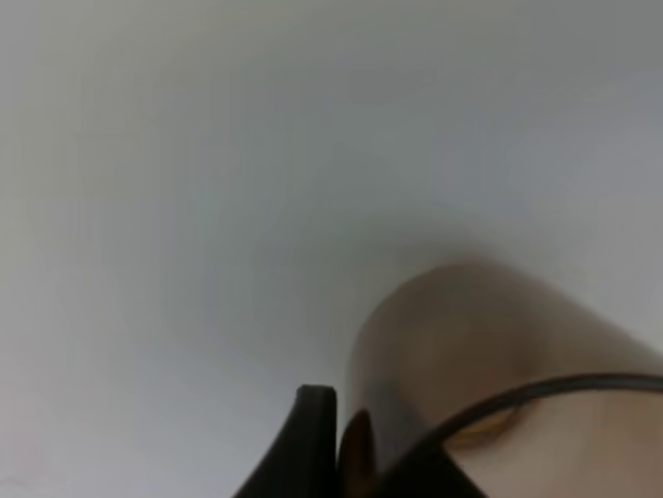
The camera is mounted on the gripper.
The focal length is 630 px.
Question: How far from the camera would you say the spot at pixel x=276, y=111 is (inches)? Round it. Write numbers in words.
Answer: Seven inches

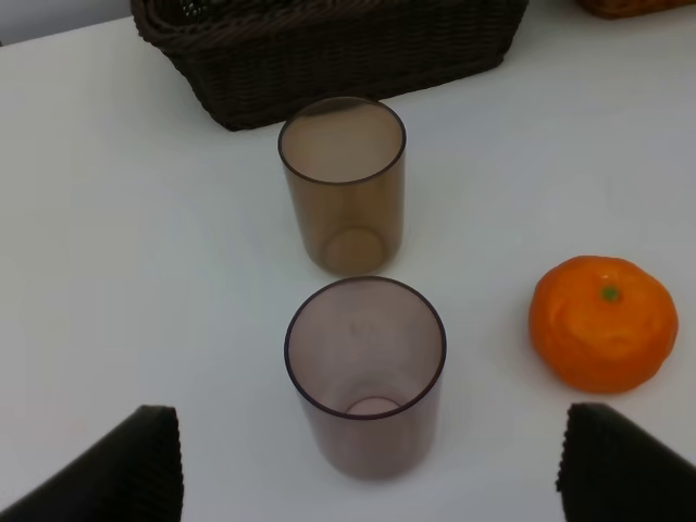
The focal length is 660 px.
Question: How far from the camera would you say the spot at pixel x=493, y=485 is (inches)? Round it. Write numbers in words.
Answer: Thirteen inches

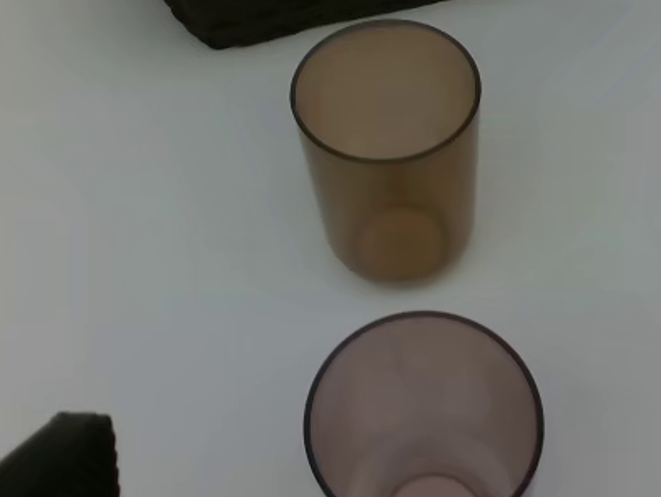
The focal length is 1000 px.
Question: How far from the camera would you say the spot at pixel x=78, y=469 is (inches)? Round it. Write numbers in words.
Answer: Four inches

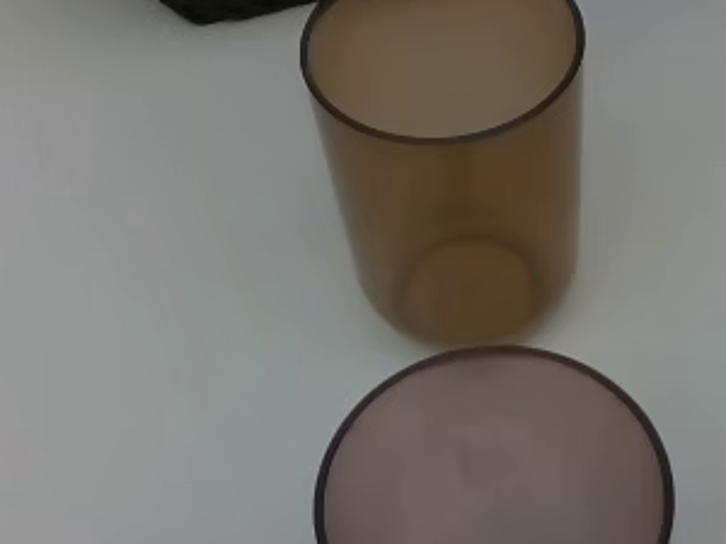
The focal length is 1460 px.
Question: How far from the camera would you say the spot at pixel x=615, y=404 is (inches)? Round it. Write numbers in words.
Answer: Eleven inches

